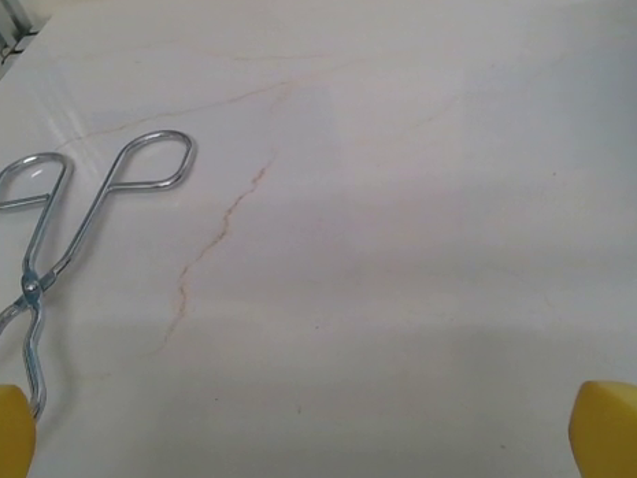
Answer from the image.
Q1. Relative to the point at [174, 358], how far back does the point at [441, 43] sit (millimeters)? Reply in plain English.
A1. Relative to the camera, the point at [441, 43] is deeper than the point at [174, 358] by 100 millimeters.

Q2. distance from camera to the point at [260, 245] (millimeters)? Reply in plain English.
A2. From the viewpoint of this photo, the point at [260, 245] is 220 millimeters away.

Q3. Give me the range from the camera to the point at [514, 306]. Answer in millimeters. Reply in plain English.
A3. The range from the camera to the point at [514, 306] is 184 millimeters.

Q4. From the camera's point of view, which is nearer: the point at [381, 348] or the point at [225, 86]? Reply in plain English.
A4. Of the point at [381, 348] and the point at [225, 86], the camera is closer to the point at [381, 348].

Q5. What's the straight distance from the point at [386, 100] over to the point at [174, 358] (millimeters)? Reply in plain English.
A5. The real-world distance between the point at [386, 100] and the point at [174, 358] is approximately 159 millimeters.

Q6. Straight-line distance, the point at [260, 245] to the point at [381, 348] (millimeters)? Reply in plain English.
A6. As the crow flies, the point at [260, 245] to the point at [381, 348] is 67 millimeters.

